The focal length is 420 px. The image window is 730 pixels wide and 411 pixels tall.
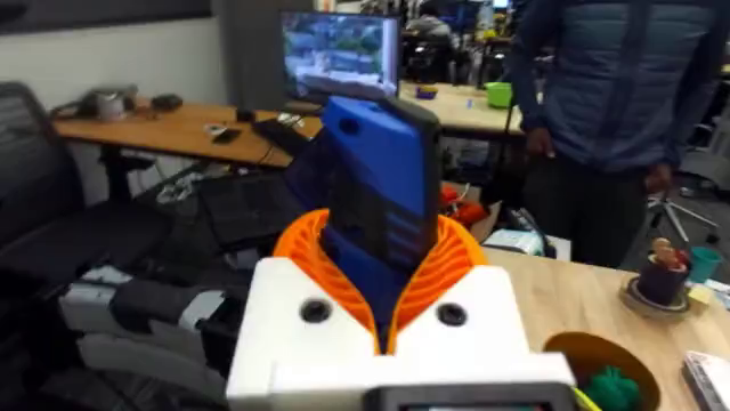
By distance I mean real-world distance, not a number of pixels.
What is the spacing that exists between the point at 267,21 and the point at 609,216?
325.8 centimetres

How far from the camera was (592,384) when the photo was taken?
580 mm

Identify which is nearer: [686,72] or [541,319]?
[541,319]

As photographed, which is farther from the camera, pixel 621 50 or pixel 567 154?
pixel 567 154

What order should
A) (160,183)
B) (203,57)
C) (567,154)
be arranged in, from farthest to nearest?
(203,57) → (160,183) → (567,154)

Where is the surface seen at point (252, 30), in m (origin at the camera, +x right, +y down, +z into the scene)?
(-1.056, -1.524, 3.753)

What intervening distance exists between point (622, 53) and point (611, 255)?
691mm

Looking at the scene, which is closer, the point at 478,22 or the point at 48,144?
the point at 48,144

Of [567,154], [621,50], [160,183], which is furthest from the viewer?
[160,183]

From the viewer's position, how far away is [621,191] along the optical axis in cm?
134.0

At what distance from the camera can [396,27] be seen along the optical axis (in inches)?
57.52

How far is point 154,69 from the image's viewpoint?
2969 mm

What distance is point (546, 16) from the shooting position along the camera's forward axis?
123.9cm

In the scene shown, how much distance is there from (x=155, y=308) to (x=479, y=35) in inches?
229.20

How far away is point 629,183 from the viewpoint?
1.327m

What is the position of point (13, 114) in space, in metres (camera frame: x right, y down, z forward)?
(-1.439, -0.342, 1.679)

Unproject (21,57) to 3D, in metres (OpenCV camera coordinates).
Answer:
(-1.733, -0.705, 2.069)

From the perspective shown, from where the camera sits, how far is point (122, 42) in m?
2.683

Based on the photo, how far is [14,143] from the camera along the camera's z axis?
1.677 m

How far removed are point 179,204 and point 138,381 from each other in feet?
5.326

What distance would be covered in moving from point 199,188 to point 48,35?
1820 millimetres

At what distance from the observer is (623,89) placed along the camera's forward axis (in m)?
1.183

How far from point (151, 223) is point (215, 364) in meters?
1.597
